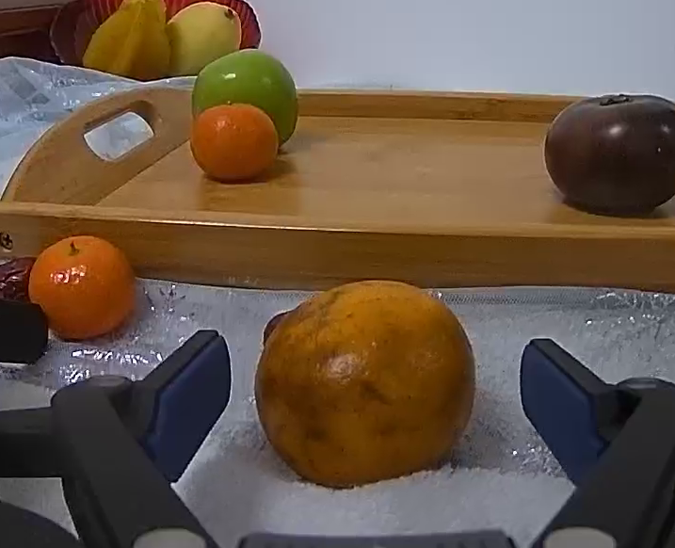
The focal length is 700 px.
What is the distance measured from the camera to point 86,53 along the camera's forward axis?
59.6 centimetres

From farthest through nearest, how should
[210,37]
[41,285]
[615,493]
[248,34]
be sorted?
[248,34]
[210,37]
[41,285]
[615,493]

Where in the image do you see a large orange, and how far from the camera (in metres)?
(365, 380), 0.145 metres

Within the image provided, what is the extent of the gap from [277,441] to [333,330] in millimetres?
29

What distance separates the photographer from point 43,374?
0.650 ft

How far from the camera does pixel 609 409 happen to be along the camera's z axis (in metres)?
0.095

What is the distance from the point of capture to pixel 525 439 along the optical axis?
6.70 inches

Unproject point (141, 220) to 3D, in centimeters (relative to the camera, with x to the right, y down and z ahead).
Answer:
(-6.8, -1.7, 23.5)

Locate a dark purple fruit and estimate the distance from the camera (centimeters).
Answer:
(618, 153), 25.8 centimeters

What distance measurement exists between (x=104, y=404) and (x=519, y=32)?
73.4 centimetres

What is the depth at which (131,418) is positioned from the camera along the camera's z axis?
96 mm

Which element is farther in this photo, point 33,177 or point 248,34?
point 248,34

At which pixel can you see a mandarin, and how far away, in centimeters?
(82, 286), 21.0 centimeters

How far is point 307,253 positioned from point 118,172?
5.75 inches

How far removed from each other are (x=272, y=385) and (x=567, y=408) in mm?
71

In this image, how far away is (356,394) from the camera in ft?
0.473

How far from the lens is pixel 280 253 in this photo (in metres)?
0.232

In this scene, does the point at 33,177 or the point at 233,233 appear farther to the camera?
the point at 33,177

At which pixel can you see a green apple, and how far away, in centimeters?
(246,95), 34.9 centimeters

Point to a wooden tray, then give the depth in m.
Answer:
[434, 235], 0.220 m

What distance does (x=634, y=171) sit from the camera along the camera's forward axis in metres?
0.258

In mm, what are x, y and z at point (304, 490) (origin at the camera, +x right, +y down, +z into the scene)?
(-8, 48, 151)
